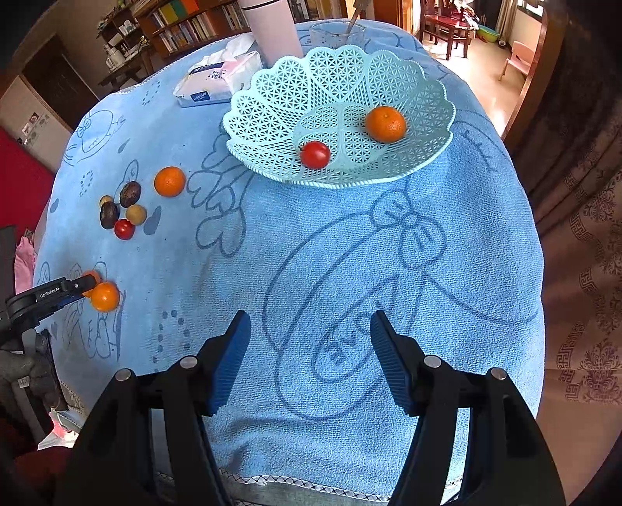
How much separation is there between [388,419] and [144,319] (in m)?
0.250

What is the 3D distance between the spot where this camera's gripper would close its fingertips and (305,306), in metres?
0.055

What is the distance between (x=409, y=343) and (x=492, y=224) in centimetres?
13.8

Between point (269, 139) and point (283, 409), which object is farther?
point (269, 139)

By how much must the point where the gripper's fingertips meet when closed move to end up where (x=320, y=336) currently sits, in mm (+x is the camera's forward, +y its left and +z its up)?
(45, -8, -25)

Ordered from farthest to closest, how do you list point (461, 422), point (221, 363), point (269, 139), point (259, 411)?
point (269, 139), point (259, 411), point (461, 422), point (221, 363)

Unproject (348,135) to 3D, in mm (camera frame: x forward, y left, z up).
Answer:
(223, -42, 124)

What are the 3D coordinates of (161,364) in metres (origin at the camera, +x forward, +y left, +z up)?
(0.186, 0.144, -0.107)

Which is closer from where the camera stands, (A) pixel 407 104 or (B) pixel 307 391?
(B) pixel 307 391

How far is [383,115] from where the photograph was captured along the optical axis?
0.189 meters

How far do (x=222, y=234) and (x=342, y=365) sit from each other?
159mm

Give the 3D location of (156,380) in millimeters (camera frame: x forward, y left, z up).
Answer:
(66, 55, -45)

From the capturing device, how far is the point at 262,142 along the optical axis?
0.720 feet

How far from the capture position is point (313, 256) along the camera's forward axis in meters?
0.194

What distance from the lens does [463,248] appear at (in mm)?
159

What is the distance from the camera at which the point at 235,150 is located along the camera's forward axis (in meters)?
0.180

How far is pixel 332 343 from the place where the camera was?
170 millimetres

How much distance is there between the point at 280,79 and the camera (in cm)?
22.6

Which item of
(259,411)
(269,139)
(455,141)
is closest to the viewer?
(259,411)

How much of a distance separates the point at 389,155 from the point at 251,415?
10.31 inches

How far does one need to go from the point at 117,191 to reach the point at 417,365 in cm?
43.3

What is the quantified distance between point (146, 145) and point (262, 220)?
289 millimetres

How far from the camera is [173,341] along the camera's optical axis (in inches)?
7.67

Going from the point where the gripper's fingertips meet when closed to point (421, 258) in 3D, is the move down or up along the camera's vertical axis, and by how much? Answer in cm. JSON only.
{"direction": "up", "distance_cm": 3.4}

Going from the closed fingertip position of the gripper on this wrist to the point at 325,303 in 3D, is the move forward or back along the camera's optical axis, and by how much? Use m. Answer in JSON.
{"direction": "forward", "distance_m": 0.052}

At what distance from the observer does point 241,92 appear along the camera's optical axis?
0.677 ft

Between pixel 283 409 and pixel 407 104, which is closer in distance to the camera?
pixel 283 409
